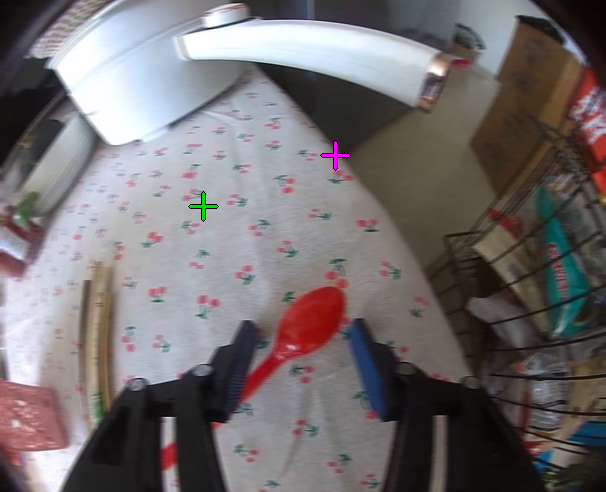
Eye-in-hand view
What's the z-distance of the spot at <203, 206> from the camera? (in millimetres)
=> 158
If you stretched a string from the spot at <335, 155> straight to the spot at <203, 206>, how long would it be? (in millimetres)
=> 109
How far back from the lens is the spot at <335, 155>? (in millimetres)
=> 171
